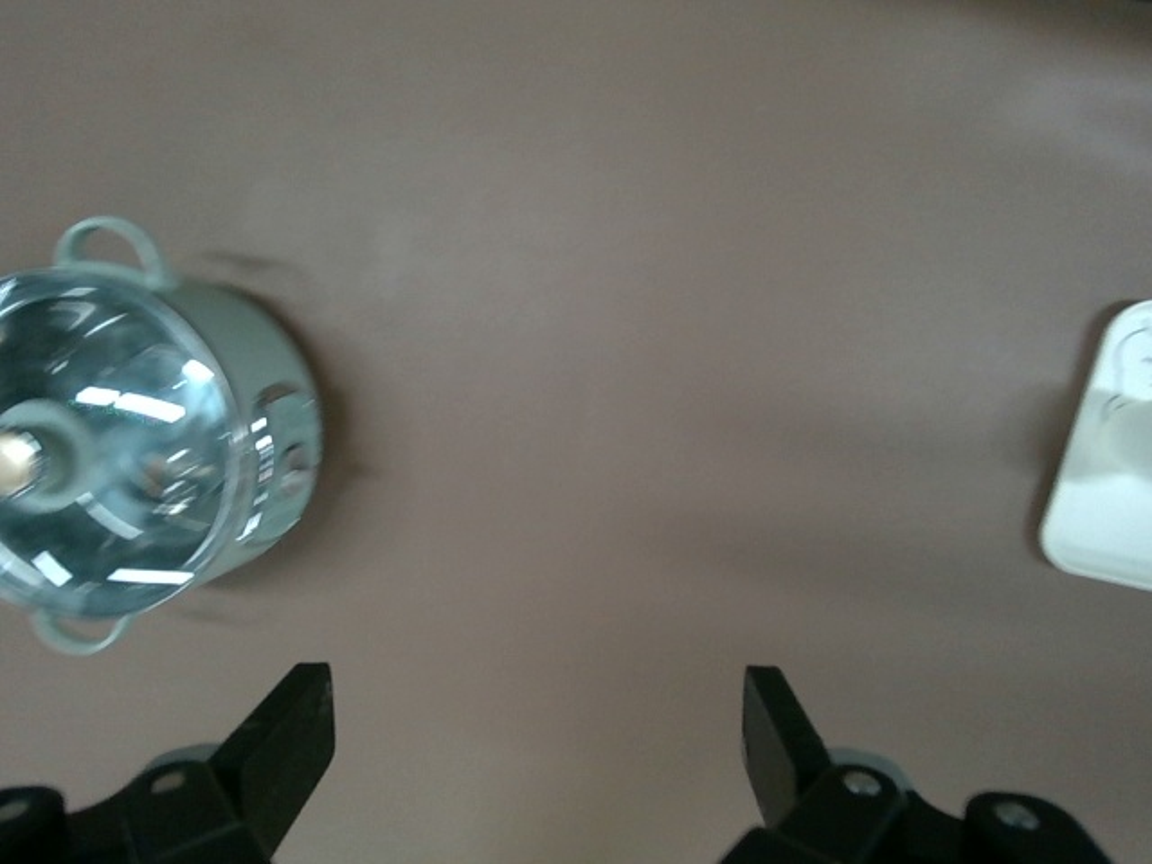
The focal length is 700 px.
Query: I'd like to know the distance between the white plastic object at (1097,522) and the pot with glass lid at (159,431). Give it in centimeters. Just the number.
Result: 75.3
